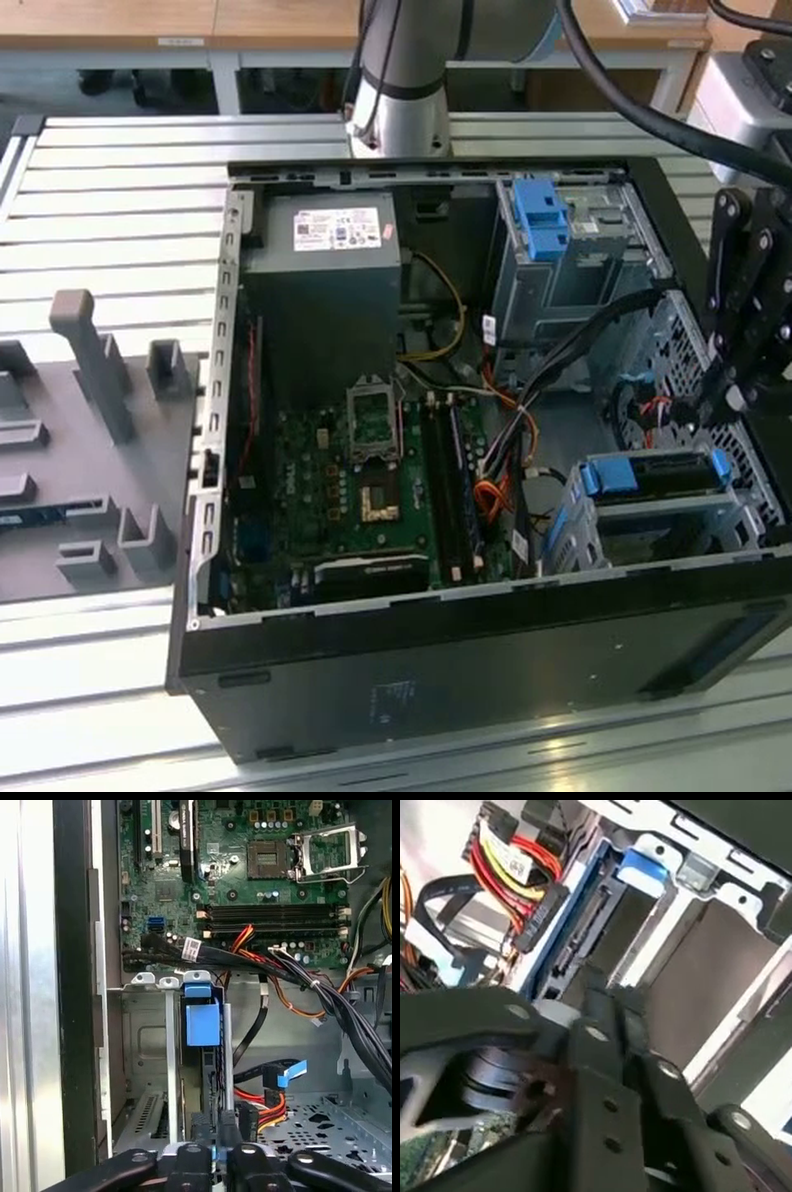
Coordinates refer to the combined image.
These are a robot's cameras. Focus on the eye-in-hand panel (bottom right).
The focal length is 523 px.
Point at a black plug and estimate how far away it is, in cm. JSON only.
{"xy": [535, 921], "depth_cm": 16.4}
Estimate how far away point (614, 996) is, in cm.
15.0
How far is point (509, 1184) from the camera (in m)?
0.07
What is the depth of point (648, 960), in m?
0.20
